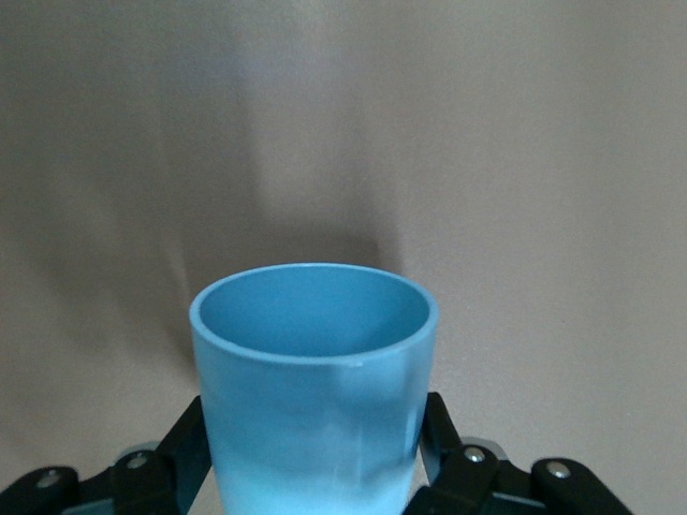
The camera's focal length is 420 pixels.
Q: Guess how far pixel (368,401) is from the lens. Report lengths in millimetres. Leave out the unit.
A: 112
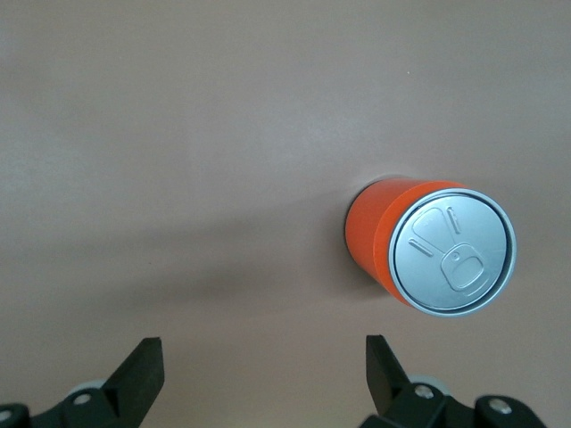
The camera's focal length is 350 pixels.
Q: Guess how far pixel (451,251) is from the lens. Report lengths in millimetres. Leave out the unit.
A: 433
